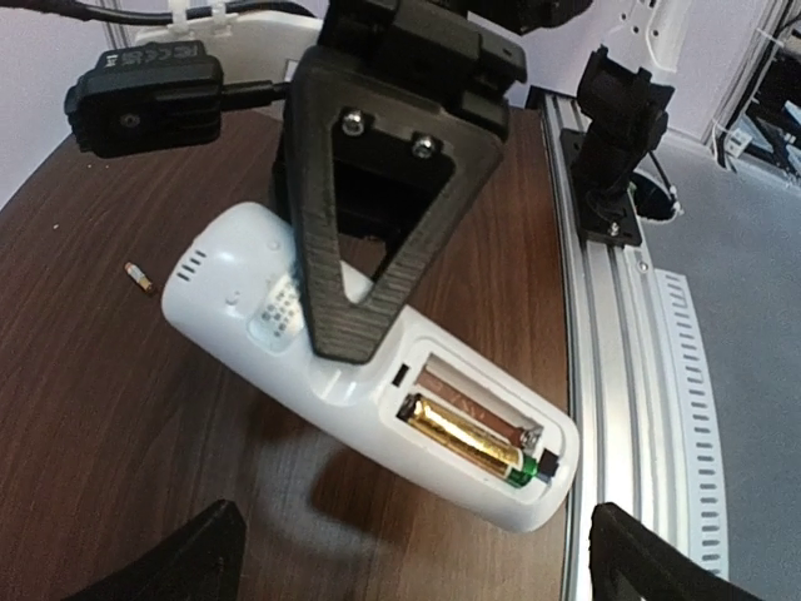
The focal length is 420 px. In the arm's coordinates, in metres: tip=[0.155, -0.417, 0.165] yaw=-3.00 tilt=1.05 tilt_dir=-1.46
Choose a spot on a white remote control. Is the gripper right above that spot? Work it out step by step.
White remote control: at (429, 410)
Going straight down, the gripper lands at: (400, 559)
Error right in the image ≈ 0.005 m
Error up in the image ≈ 0.034 m
Image right, in the arm's axes = (cos(yaw), sin(yaw)) = (cos(-3.00), sin(-3.00)) = (-0.990, -0.141)
Image up, in the arm's axes = (-sin(yaw), cos(yaw)) = (0.141, -0.990)
Move = error right × image right + error up × image up = 0.005 × (-0.990, -0.141) + 0.034 × (0.141, -0.990) = (0.000, -0.034) m
Target = tip + move = (0.155, -0.417) + (0.000, -0.034) = (0.155, -0.451) m
Distance to move = √(0.000² + (-0.034)²) = 0.034 m
Lined up (within 0.02 m)? 0.034 ≥ 0.02, so no
